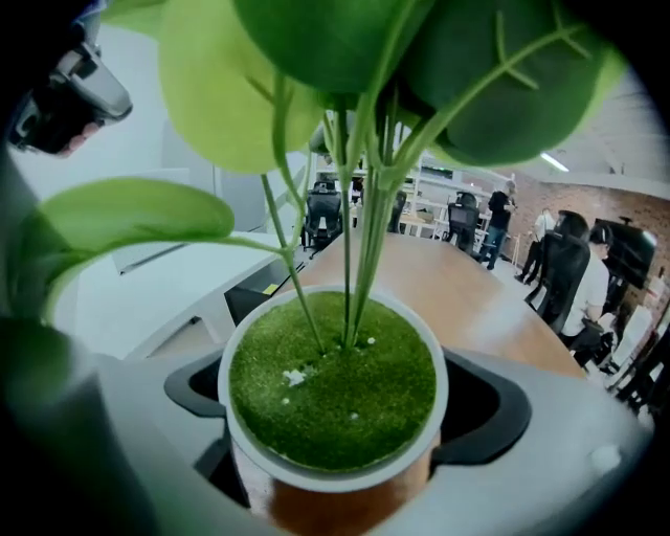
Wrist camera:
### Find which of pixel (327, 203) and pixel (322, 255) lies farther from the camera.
Pixel (327, 203) is more distant.

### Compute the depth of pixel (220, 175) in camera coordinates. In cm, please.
Approximately 63.5 cm.

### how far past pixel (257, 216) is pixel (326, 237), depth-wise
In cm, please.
Something like 124.5 cm.

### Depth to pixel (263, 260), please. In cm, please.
The camera is 35.1 cm from pixel (263, 260).

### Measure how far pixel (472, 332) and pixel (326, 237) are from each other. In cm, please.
They're about 223.0 cm apart.

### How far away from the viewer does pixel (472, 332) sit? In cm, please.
Maybe 20.6 cm.

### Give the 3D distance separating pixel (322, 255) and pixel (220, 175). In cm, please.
73.0 cm

